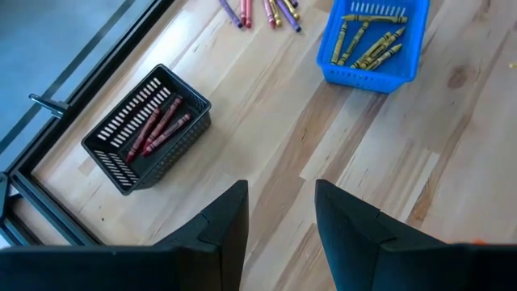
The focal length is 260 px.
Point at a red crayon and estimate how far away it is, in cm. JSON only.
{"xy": [162, 138], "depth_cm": 37.8}
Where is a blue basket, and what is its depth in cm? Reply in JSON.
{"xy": [383, 80], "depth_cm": 31.1}
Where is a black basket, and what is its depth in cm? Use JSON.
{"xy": [108, 141], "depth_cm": 37.1}
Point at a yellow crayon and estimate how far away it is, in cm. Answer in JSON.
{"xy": [358, 36], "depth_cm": 37.6}
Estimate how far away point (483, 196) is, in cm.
29.3
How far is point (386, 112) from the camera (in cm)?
34.3
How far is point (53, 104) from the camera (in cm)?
41.0
